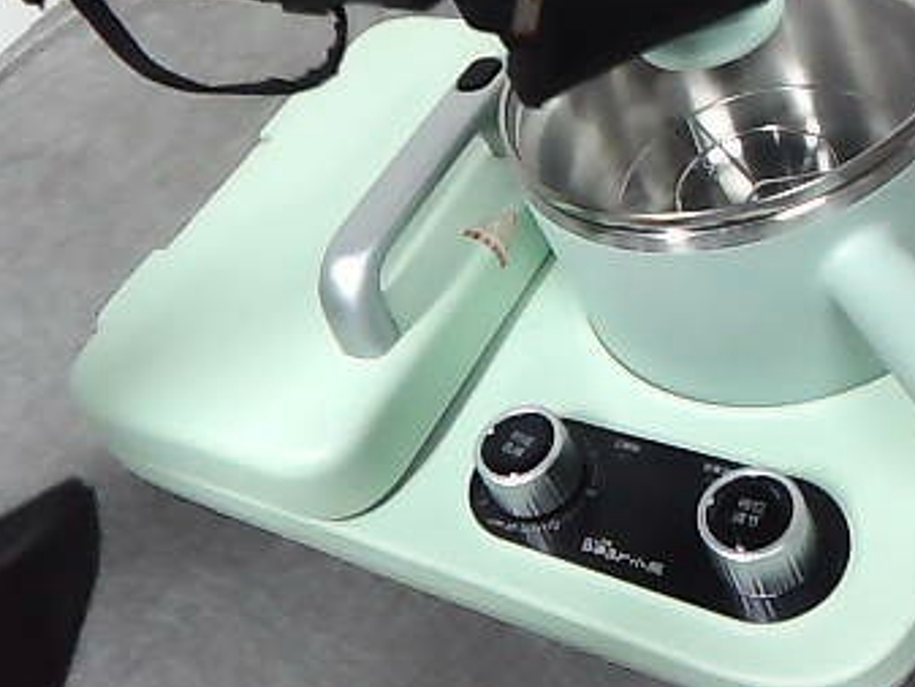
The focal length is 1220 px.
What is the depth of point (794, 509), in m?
0.362
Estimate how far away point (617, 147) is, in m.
0.419
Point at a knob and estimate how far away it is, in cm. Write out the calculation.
Pixel: (528, 457)
Edge pixels: (502, 420), (558, 510)
Span in pixels = √((558 - 502)² + (510 - 420)²) = 106 px
True span ≈ 3.6 cm
Depth = focal length × true span / span in pixels = 1220 × 3.6 / 106 = 41.4 cm
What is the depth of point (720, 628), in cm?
36.3
